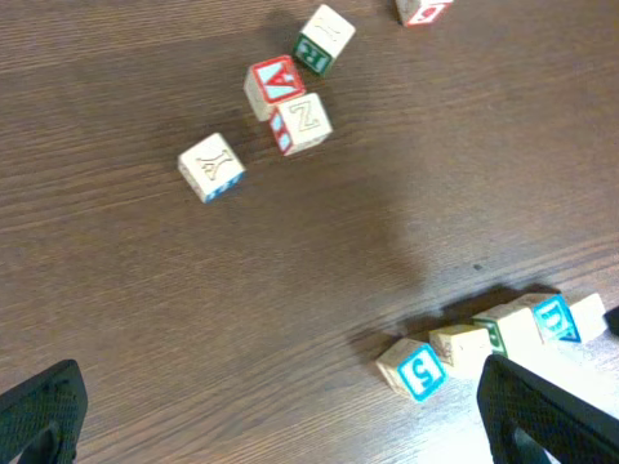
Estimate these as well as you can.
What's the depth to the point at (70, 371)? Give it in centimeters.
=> 8.5 cm.
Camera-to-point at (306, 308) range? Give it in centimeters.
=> 30.0 cm.
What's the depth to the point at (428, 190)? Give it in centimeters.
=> 34.2 cm.
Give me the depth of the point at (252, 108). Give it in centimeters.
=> 30.7 cm.
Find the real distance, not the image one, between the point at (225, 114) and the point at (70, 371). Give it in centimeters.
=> 24.5 cm.
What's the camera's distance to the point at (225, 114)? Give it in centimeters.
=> 30.1 cm.
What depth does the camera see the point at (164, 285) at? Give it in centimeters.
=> 27.3 cm.
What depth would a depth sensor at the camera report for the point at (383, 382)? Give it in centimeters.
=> 31.0 cm.
